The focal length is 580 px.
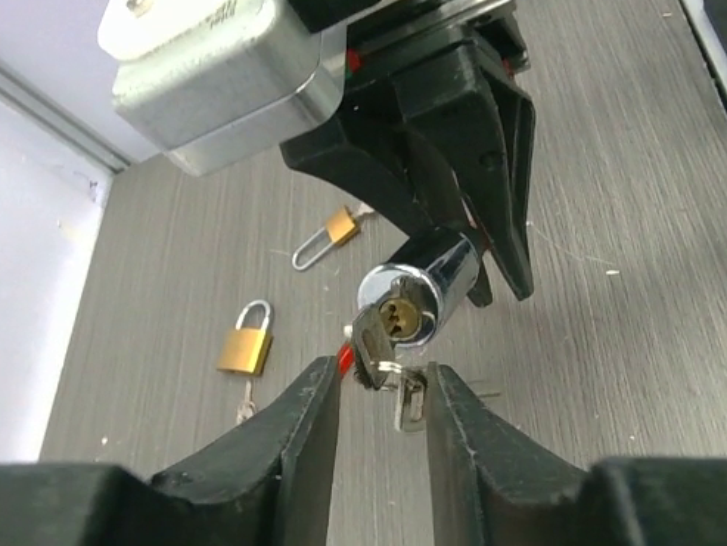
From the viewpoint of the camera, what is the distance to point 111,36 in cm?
12.1

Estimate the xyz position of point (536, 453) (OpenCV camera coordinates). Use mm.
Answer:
(26, 27, 83)

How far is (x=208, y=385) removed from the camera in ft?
1.761

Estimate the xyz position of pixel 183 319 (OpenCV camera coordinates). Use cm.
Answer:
(-18.5, 4.9, 60.3)

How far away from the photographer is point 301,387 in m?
0.119

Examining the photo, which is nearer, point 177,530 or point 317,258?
point 177,530

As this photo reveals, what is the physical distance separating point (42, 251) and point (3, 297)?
82 millimetres

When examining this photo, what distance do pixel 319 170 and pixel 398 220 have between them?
0.043 m

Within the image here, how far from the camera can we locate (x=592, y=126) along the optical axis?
44.5 cm

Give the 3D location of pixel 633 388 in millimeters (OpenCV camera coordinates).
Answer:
(164, 70, 339)

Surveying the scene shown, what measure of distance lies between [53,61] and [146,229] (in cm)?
23.9

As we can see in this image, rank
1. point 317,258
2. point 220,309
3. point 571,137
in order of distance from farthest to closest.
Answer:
1. point 220,309
2. point 317,258
3. point 571,137

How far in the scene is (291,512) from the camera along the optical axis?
80mm

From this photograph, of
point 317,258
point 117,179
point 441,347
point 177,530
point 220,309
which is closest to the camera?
point 177,530

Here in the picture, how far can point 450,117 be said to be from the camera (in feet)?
0.519

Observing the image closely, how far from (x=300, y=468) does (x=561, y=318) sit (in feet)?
1.090

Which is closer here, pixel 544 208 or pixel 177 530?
pixel 177 530

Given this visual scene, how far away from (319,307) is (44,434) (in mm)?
369

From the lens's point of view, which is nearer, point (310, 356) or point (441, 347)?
point (441, 347)

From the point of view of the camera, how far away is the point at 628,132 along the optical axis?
1.396 ft

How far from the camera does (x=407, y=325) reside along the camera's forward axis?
148 millimetres

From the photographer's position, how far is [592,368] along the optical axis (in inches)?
14.13

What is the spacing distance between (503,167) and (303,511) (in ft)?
0.431
